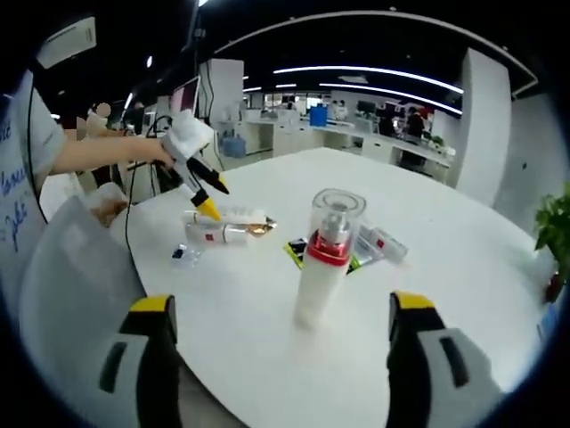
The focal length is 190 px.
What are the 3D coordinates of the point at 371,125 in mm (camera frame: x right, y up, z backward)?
(1630, 1593, -2879)

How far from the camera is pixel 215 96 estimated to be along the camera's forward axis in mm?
3669

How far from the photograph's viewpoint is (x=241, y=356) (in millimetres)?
163

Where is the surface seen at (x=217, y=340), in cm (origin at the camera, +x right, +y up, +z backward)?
(-7.8, -15.4, -17.7)

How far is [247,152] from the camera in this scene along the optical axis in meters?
3.699

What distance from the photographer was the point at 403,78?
11.009 feet

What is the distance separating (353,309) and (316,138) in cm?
283.4

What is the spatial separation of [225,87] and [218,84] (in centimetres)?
21.9

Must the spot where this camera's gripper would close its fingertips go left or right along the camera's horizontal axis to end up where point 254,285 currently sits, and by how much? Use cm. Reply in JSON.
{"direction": "left", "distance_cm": 5.3}

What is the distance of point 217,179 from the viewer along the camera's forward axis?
378mm

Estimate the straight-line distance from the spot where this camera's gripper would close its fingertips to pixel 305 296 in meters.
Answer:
0.058

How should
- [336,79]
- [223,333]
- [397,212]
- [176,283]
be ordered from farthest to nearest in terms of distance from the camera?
1. [336,79]
2. [397,212]
3. [176,283]
4. [223,333]

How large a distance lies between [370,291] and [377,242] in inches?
4.39

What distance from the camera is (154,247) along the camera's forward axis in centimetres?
30.8

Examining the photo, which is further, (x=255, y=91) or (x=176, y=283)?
(x=255, y=91)

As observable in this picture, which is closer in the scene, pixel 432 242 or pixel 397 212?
pixel 432 242

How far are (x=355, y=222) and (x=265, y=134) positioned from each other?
4090mm

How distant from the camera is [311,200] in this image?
49.6 cm

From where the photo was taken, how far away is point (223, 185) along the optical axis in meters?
0.391

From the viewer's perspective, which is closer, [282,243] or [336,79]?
[282,243]

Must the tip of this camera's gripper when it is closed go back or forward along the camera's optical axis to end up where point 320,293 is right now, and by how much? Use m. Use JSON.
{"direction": "forward", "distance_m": 0.034}

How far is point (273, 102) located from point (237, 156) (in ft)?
8.798

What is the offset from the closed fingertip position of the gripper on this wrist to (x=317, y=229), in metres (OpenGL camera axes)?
(0.017, 0.041, -0.022)

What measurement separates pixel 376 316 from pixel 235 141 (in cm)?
368.7

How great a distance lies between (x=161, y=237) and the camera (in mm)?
336

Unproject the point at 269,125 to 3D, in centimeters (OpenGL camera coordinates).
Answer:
(-28.8, 189.8, -376.6)

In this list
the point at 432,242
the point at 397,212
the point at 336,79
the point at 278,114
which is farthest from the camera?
the point at 336,79
